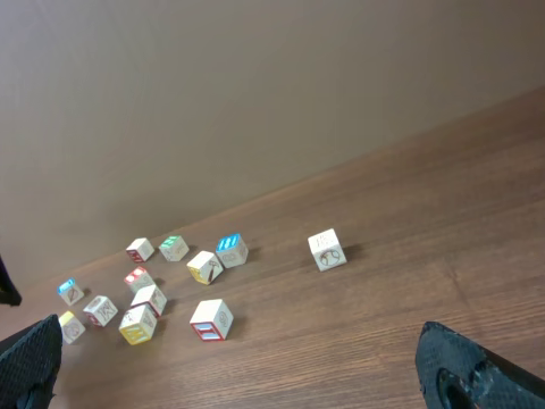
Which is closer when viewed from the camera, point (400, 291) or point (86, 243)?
point (400, 291)

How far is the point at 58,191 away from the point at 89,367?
1.200ft

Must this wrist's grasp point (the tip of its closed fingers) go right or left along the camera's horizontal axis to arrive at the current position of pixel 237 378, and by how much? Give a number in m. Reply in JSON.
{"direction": "left", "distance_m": 0.022}

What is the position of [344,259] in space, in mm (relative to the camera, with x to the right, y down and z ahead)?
(75, 58, 399)

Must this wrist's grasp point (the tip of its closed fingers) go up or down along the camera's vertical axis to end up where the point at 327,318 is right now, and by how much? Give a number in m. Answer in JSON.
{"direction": "down", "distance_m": 0.070}

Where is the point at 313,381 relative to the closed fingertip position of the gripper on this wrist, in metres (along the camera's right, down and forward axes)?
(0.041, 0.105, 0.199)

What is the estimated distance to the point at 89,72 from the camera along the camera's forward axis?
559mm

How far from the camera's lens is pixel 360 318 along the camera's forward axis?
1.078ft

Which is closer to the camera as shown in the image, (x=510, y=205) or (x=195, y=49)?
(x=510, y=205)

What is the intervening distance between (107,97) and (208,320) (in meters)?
0.416

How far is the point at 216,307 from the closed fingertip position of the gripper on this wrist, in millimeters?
293

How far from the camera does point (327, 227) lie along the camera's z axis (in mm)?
473

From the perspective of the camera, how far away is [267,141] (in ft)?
1.990

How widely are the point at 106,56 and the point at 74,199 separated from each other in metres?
0.273

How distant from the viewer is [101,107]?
58.3 centimetres

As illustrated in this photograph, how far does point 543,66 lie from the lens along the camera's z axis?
0.552m

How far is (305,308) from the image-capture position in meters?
0.366

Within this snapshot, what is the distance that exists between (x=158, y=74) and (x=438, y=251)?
1.513 feet

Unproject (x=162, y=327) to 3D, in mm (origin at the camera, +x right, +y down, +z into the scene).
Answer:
(-133, 149, 434)

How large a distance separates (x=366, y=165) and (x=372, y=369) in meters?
0.353

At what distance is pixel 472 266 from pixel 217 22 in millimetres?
450

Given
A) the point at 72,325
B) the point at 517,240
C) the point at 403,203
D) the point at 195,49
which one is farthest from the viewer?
the point at 195,49

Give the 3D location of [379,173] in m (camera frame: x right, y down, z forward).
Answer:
(0.150, -0.044, 0.536)

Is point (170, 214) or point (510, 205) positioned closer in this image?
point (510, 205)

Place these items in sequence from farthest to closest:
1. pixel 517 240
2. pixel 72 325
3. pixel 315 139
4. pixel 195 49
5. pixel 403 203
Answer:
pixel 315 139 > pixel 195 49 > pixel 72 325 > pixel 403 203 > pixel 517 240

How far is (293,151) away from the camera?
0.613 m

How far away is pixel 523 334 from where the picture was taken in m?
0.262
